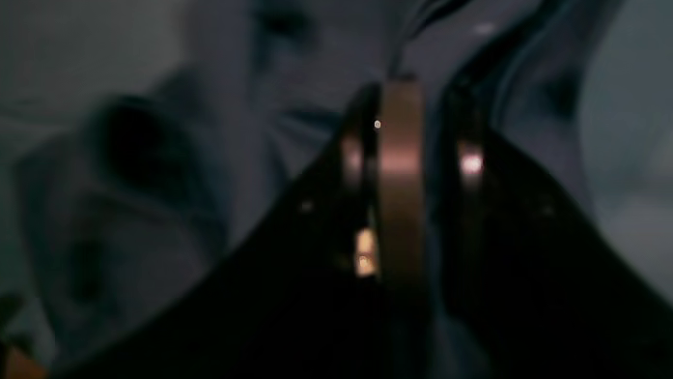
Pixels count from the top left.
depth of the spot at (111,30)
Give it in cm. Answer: 32.9
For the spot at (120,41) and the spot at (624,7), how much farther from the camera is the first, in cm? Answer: 20.1
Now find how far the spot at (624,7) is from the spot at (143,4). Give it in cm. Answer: 25.8
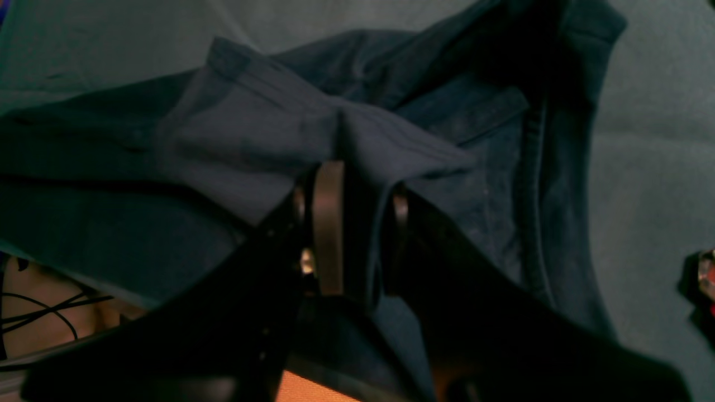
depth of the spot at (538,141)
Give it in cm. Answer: 13.1
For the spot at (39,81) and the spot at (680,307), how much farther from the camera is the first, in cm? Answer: 17.0
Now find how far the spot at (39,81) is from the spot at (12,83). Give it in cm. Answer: 5.5
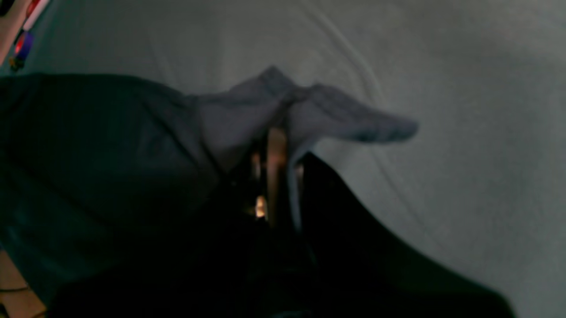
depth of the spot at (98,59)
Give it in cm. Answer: 31.8
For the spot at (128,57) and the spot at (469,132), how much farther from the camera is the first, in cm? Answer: 13.9
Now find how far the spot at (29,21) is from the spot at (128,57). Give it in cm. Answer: 32.4
